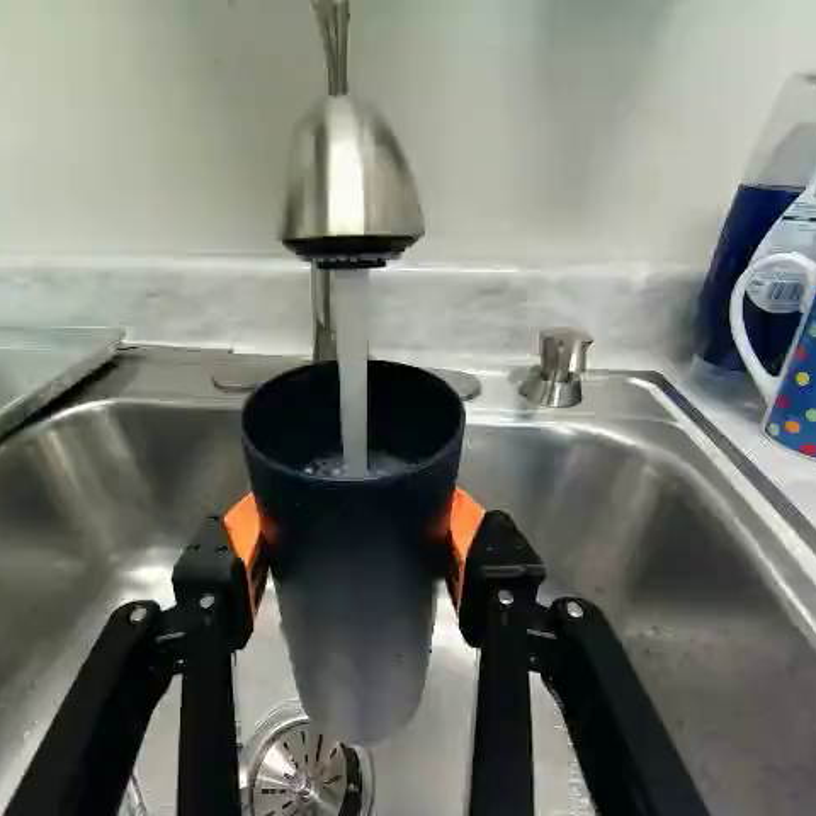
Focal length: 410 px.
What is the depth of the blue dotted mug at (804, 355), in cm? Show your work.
True size ≈ 14.0 cm
Opposite edges: (804, 257), (804, 454)
Size in pixels = 454 − 257 = 197 px
Distance from the camera = focal length × true size / size in pixels = 410 × 14.0 / 197 = 29.1 cm
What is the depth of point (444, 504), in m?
0.12
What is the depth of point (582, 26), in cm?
31.6
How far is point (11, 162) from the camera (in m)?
0.43
